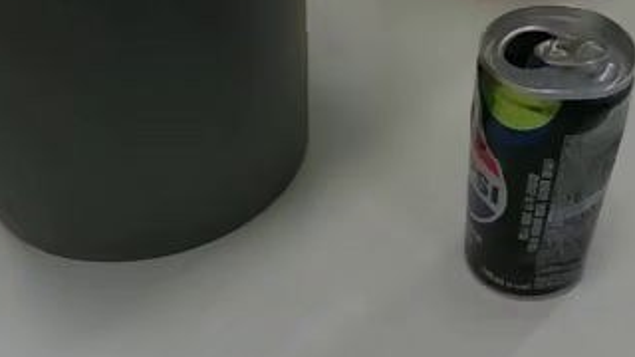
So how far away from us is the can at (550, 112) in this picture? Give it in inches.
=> 9.7 in
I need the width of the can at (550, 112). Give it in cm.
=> 5.1 cm
